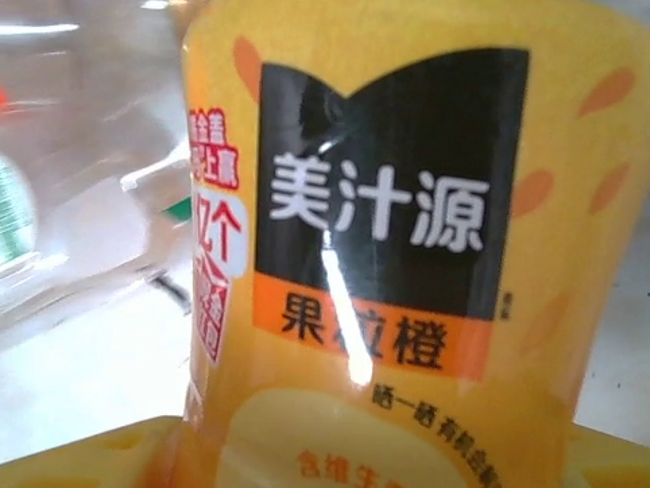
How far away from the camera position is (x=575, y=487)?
0.214 feet

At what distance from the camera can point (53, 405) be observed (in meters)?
0.197

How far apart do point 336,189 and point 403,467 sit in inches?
1.17

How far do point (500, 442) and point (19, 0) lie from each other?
16.6cm

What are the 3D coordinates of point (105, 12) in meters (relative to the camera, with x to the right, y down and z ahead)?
(-0.066, -0.069, 0.158)

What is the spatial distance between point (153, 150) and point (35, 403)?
0.376 feet

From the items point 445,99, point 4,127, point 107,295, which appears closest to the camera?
point 445,99

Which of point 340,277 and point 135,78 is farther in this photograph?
point 135,78

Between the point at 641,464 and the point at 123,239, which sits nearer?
the point at 641,464

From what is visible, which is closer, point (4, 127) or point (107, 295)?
point (4, 127)

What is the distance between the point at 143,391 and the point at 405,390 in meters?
0.158

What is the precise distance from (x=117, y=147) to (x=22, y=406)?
115 mm

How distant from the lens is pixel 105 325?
193 mm

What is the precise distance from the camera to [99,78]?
0.520ft

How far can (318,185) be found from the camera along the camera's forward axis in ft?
0.177

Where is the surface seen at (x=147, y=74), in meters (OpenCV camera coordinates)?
(-0.054, -0.051, 0.160)

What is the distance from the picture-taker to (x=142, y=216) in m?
0.161

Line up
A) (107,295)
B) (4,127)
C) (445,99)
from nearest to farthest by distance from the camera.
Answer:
1. (445,99)
2. (4,127)
3. (107,295)

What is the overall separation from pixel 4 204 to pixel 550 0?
0.437 ft

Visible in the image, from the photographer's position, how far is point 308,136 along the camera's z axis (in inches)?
2.11

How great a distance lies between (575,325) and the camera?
59 millimetres

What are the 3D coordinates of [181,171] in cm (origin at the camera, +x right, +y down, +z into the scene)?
(-4.1, -2.1, 15.2)

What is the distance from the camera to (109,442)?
0.258ft
